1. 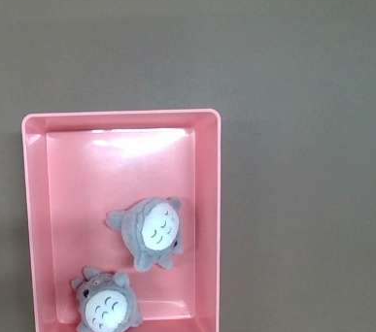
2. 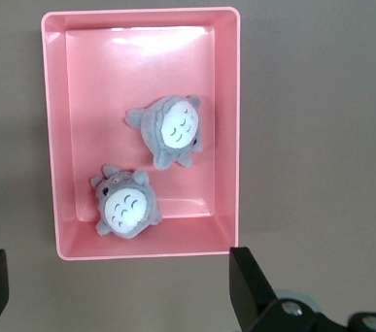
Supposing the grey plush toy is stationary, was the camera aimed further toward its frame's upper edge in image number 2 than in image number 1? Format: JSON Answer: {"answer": "no"}
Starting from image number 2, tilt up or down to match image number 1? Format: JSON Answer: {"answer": "up"}
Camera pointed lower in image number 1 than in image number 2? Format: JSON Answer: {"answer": "no"}
